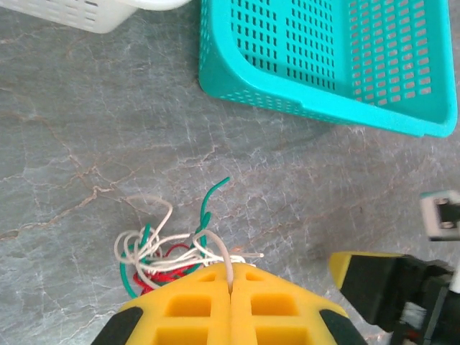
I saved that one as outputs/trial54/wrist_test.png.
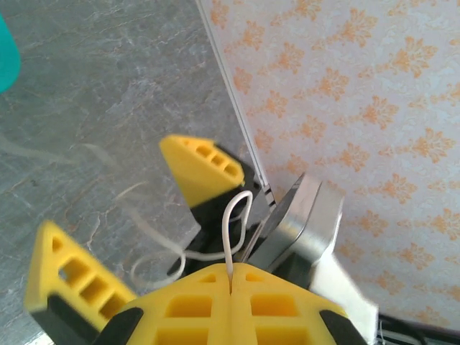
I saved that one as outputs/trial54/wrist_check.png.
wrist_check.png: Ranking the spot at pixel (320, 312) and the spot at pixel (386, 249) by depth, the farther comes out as the spot at pixel (386, 249).
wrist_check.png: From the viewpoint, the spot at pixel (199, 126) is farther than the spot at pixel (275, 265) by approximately 13.9 inches.
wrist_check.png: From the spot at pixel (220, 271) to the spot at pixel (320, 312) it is 1.2 inches.
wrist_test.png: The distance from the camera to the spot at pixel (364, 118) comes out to 8.0 inches.
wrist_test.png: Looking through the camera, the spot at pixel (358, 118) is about 7.8 inches away.
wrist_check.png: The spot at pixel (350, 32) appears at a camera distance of 17.8 inches.
